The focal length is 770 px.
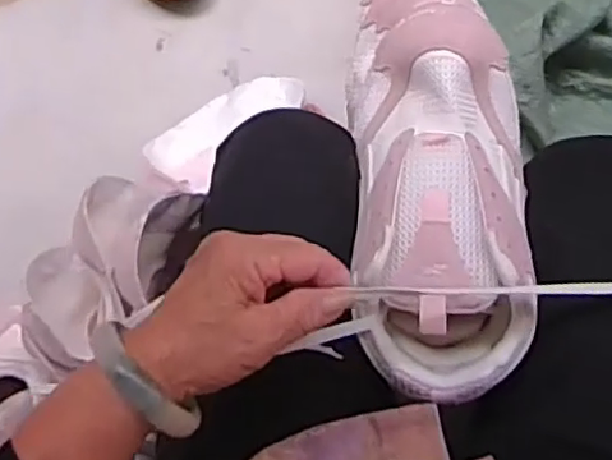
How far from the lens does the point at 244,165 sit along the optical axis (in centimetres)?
52.4

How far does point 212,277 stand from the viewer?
367mm

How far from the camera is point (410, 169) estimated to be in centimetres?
47.1

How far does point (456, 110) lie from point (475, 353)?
15.8 centimetres

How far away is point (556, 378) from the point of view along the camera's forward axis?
0.491 meters

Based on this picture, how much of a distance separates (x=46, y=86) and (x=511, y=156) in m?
0.661

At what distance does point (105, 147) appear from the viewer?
3.177 ft

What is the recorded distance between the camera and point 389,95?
1.703 ft

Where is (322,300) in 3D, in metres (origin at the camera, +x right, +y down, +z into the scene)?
(0.010, 0.035, 0.391)

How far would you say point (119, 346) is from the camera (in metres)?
0.364

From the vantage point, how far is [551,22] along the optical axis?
2.652ft

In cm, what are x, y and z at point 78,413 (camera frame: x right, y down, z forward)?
(-9.9, 8.0, 35.9)

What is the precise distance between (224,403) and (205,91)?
1.721 ft

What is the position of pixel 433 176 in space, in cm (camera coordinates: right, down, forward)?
(8.0, -3.3, 46.6)

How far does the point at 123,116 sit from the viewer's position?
96.6 centimetres

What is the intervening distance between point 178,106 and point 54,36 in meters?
0.178

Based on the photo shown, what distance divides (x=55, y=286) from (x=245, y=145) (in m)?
0.205
